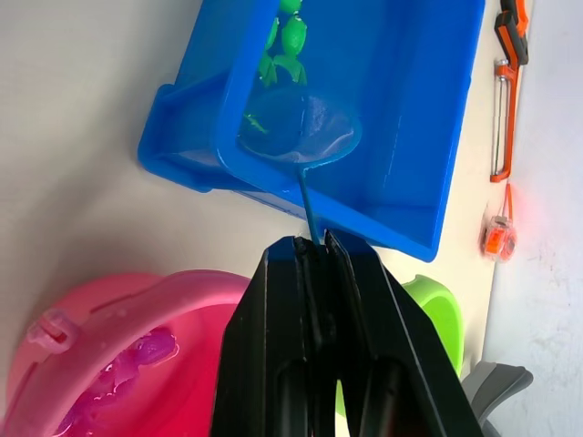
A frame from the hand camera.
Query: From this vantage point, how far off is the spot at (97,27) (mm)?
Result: 172 mm.
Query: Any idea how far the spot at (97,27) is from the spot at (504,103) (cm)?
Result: 60.4 cm.
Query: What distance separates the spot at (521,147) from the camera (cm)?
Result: 63.2 cm.
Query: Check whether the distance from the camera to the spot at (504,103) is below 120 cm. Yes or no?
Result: Yes.
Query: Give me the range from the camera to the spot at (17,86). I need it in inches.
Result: 6.0 in.
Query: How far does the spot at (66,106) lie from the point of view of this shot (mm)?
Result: 166 mm.
